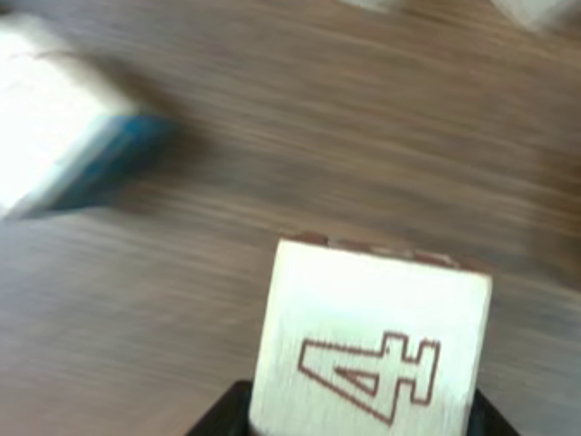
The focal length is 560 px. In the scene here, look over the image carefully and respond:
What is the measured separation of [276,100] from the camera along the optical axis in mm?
142

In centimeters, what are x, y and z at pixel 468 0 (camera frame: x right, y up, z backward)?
(4.6, 5.6, -13.7)

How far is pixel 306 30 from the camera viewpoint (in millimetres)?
140

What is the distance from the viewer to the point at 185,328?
146 mm

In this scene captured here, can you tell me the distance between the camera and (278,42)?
141 millimetres

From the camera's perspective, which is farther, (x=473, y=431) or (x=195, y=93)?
(x=195, y=93)

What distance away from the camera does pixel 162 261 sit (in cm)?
14.6

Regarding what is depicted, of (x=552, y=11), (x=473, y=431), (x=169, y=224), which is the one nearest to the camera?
(x=473, y=431)

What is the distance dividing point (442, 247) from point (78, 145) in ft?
0.285

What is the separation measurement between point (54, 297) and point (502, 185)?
11.7 cm

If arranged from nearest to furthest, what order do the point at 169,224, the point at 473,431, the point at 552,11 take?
the point at 473,431, the point at 552,11, the point at 169,224

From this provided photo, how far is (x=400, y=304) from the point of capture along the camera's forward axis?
3.01 inches

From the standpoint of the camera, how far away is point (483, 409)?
0.078 m

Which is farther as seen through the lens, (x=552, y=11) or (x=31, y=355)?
(x=31, y=355)

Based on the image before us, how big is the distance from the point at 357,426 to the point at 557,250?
8.9cm

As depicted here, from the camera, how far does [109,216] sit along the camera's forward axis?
0.146m

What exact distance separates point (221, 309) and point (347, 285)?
0.073 meters

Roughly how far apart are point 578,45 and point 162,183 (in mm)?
112

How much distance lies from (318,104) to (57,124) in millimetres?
60

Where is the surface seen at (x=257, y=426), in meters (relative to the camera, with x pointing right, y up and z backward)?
(-0.004, -0.029, -0.078)

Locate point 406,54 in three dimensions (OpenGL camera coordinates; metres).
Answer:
(0.030, 0.042, -0.139)

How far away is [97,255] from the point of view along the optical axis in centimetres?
14.7

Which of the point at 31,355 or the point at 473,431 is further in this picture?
the point at 31,355
